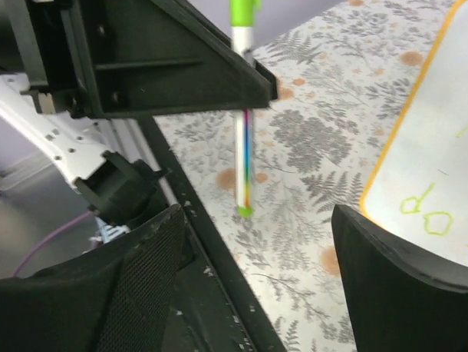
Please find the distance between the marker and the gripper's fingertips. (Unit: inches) About 3.6 in from the marker.
